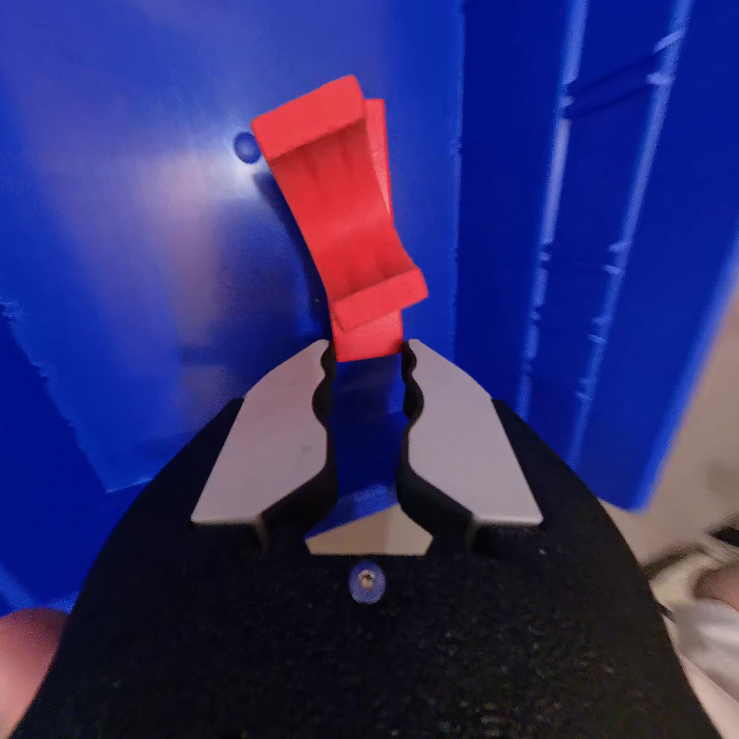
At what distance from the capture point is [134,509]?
63 mm

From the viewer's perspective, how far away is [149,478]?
146 mm

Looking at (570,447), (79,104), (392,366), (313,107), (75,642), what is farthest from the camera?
(392,366)

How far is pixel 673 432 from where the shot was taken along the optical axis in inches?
3.89

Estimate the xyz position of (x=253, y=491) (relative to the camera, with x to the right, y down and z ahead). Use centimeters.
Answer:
(-2.5, 2.6, 6.7)

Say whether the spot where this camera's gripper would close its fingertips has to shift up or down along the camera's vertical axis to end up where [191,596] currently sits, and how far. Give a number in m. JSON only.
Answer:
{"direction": "down", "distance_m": 0.045}

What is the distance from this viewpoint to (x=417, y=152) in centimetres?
13.6

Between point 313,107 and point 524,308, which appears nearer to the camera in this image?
point 313,107

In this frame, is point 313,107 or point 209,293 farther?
point 209,293

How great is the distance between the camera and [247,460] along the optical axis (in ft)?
0.242

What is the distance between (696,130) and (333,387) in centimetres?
14.9

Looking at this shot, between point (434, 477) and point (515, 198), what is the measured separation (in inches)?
4.45

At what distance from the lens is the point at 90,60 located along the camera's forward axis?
0.309 ft

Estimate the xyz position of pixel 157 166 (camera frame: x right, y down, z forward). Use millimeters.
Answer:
(-74, -71, 108)

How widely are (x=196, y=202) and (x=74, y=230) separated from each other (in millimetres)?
40

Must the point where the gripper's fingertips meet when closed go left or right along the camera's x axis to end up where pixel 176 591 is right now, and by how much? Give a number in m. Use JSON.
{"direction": "left", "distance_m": 0.031}

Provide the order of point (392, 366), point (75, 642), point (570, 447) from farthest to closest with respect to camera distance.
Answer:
1. point (392, 366)
2. point (570, 447)
3. point (75, 642)

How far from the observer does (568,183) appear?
104 mm

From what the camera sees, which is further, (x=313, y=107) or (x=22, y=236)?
(x=22, y=236)

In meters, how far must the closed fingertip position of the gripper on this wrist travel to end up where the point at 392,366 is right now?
0.032

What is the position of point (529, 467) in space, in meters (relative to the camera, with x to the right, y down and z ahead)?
(0.037, 0.023, 0.072)

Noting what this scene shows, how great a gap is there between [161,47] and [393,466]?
174 mm

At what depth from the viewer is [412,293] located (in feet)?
0.309

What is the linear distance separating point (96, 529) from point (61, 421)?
47mm

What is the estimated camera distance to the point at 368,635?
0.043 meters

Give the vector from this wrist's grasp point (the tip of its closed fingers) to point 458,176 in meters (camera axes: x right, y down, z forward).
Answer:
(0.042, -0.080, 0.002)

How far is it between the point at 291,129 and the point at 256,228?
0.054 m
